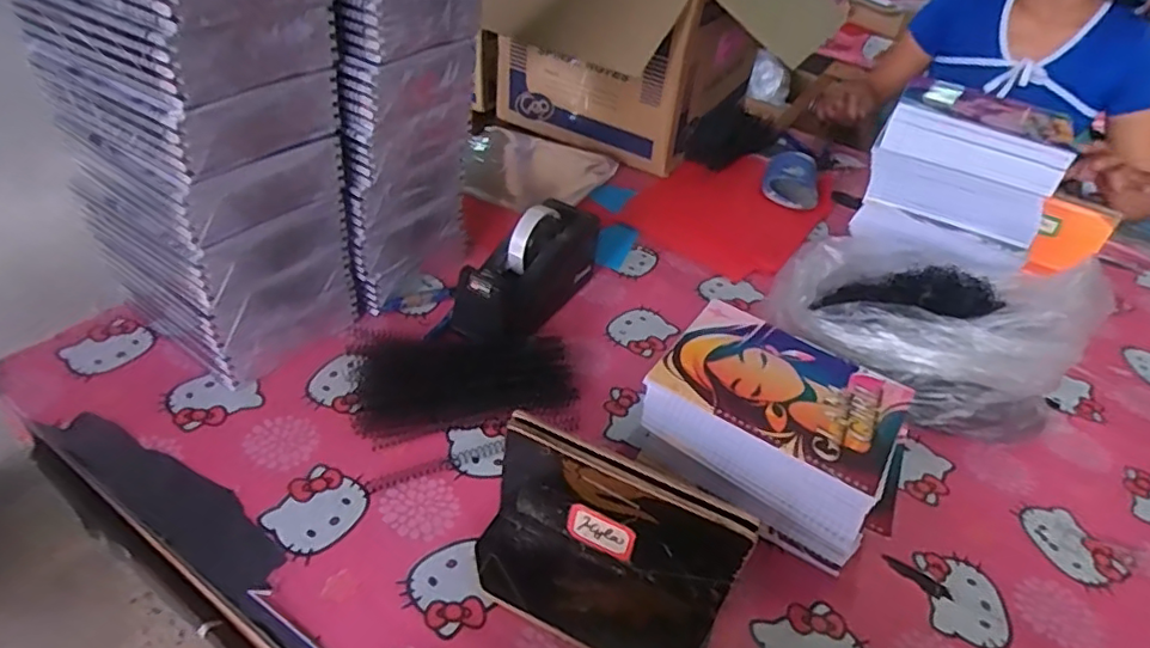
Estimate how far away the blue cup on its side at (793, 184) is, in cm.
107.5
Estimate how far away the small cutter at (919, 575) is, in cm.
57.2
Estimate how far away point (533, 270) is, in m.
0.72
